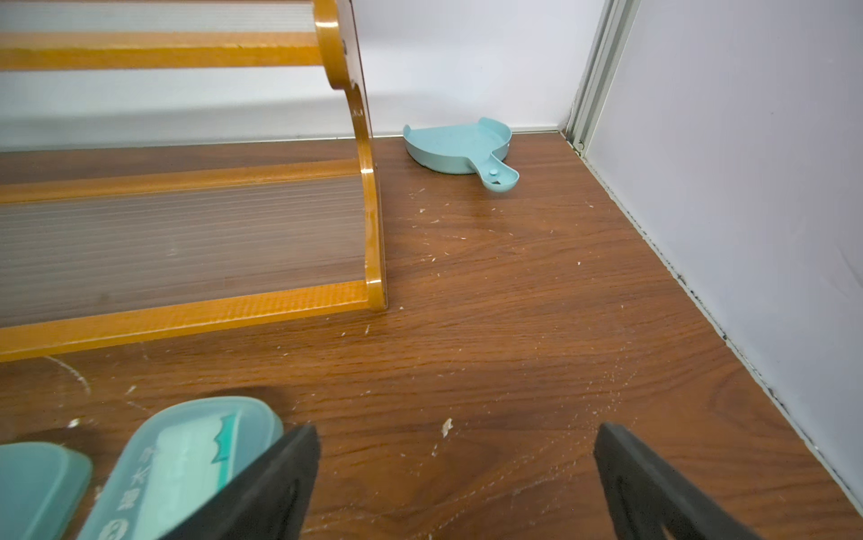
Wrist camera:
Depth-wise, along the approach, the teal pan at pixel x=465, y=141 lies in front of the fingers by 379 millimetres.
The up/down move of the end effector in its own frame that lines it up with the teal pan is 51 millimetres up.
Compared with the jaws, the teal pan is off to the right.
